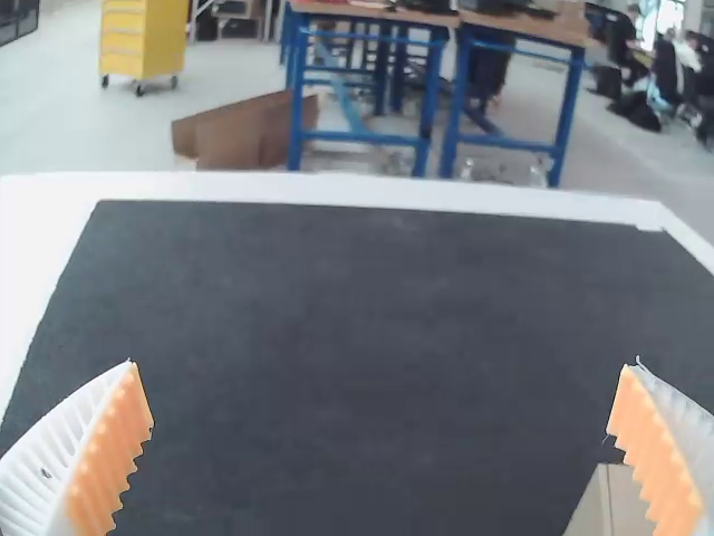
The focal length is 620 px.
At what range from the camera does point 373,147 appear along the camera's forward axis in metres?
3.455

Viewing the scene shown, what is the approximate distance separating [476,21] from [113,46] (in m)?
2.818

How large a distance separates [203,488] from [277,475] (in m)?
0.061

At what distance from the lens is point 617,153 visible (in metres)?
4.425

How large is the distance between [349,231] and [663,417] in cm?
76.6

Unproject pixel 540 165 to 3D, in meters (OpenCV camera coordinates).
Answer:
(0.933, -0.678, 3.544)

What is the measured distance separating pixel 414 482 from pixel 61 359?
14.19 inches

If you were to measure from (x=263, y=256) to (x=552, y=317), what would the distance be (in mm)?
366

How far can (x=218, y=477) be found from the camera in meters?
0.446

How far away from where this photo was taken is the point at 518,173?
132.17 inches

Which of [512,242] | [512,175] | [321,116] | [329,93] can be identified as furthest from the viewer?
[329,93]

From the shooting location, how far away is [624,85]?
5916 mm

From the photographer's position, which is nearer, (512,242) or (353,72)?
(512,242)

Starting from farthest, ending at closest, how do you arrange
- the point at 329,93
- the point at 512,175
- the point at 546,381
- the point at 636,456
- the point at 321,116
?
the point at 329,93
the point at 321,116
the point at 512,175
the point at 546,381
the point at 636,456

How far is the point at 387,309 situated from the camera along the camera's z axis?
2.276 ft

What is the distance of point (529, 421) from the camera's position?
0.552m

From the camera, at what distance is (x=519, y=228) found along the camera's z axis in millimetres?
952

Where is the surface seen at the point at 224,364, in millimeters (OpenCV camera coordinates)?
(-153, 82, 569)

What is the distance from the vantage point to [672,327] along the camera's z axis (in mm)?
742

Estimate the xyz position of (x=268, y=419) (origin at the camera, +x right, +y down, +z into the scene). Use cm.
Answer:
(-10.1, 12.1, 51.4)

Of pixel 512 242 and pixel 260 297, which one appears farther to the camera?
pixel 512 242

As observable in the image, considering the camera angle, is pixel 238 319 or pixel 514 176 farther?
pixel 514 176

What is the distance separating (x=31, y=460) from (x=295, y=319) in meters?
0.566
